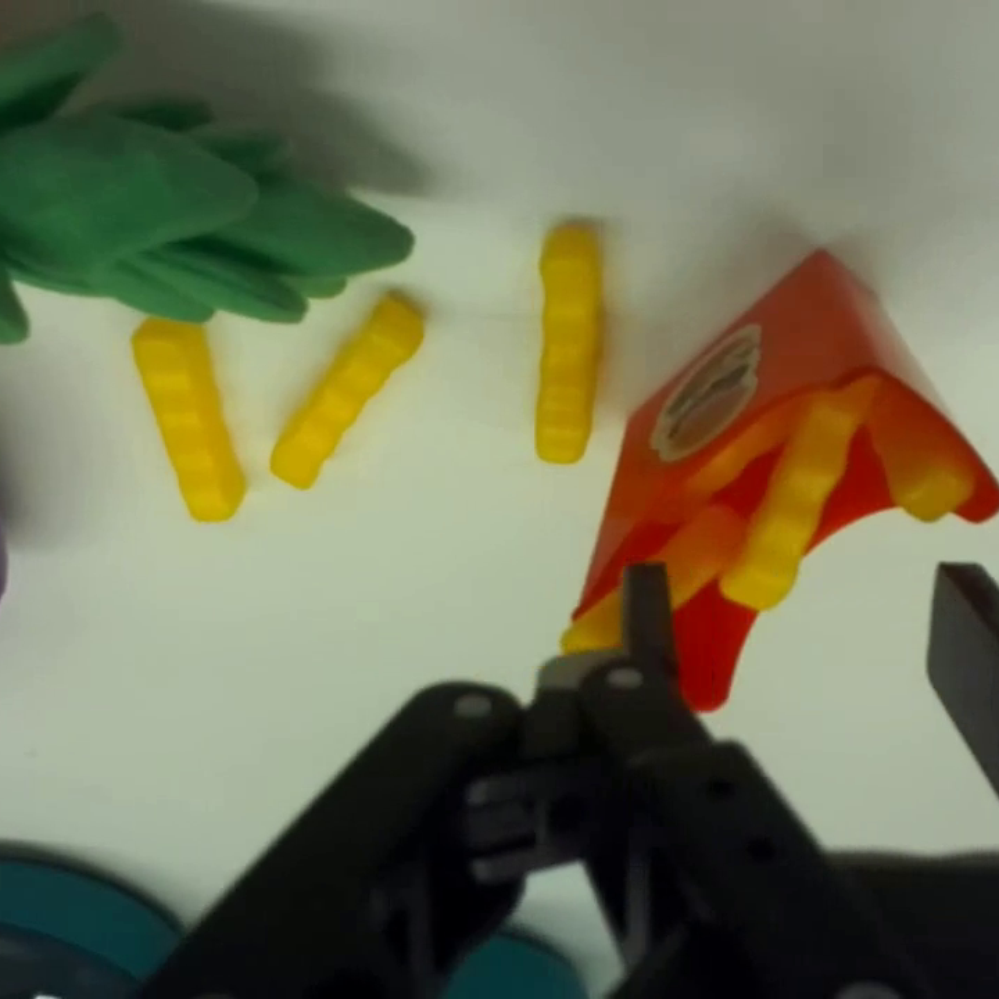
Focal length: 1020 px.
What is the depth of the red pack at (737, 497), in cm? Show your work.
Actual size ≈ 7.3 cm
Endpoints: (572, 613), (917, 373)
Apparent size = sqrt((917 - 572)^2 + (613 - 373)^2) = 420 px
Depth = focal length * actual size / apparent size = 1020 * 7.3 / 420 = 17.7 cm
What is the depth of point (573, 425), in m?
0.232
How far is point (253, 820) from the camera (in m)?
0.350
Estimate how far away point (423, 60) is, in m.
0.191
